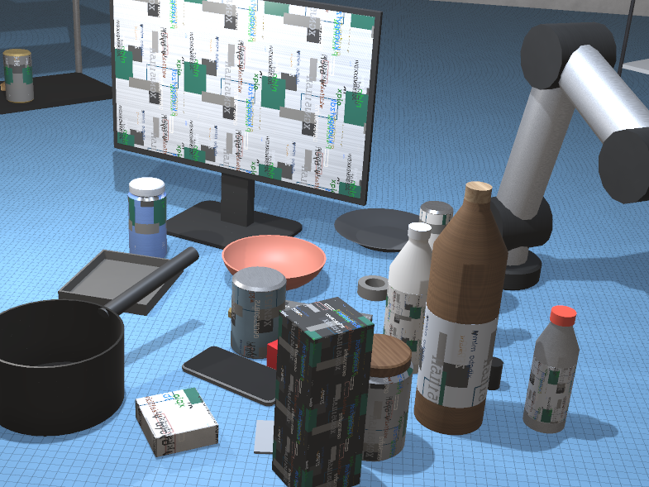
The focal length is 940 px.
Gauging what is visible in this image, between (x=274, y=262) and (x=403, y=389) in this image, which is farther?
(x=274, y=262)

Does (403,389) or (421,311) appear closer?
(403,389)

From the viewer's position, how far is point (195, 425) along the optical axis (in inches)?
42.97

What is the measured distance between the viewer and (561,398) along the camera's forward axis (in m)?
1.148

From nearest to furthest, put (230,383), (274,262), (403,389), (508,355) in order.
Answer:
1. (403,389)
2. (230,383)
3. (508,355)
4. (274,262)

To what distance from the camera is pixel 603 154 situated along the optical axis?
1194mm

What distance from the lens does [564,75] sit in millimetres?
1319

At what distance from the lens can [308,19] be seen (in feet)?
4.862

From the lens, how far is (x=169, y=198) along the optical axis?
182.2cm

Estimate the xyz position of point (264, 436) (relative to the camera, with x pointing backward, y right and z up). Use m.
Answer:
(-1.120, -0.071, -0.232)

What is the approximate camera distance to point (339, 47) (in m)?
1.475

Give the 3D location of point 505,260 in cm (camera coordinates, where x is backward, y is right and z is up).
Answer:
(-108.0, 20.9, -2.0)

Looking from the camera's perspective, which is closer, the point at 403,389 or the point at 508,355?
the point at 403,389

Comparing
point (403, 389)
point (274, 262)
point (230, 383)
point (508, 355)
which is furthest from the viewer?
point (274, 262)

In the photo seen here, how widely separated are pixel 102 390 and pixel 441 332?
1.341 feet

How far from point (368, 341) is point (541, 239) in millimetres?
649

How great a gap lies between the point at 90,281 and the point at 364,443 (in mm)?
593

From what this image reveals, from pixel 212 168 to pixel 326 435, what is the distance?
0.776m

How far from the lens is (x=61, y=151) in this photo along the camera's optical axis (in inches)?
80.08

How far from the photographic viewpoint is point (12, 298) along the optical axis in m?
1.408

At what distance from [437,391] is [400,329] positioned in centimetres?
13.9

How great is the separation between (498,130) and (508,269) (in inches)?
36.92

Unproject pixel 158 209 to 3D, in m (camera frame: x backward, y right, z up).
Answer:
(-1.513, -0.269, 0.055)
